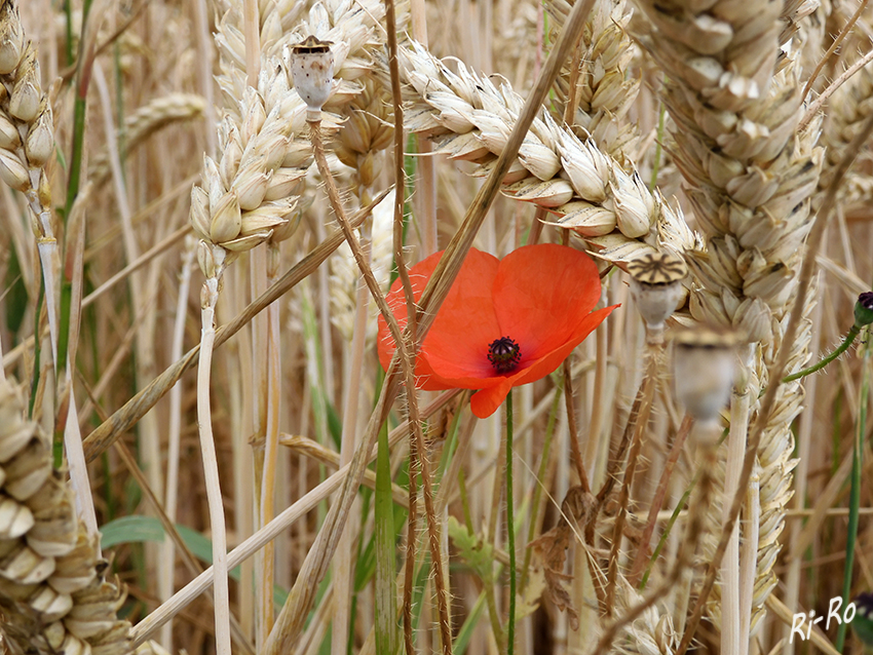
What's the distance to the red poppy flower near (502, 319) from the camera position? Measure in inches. 11.4 inches
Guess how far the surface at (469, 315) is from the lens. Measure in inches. 11.5 inches
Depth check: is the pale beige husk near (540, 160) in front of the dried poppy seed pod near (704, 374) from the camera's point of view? nope
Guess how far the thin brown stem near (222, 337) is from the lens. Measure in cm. 26.2 centimeters
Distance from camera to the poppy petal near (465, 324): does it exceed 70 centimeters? nope
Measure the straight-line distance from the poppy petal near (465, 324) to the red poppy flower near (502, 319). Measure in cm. 1.1 centimeters
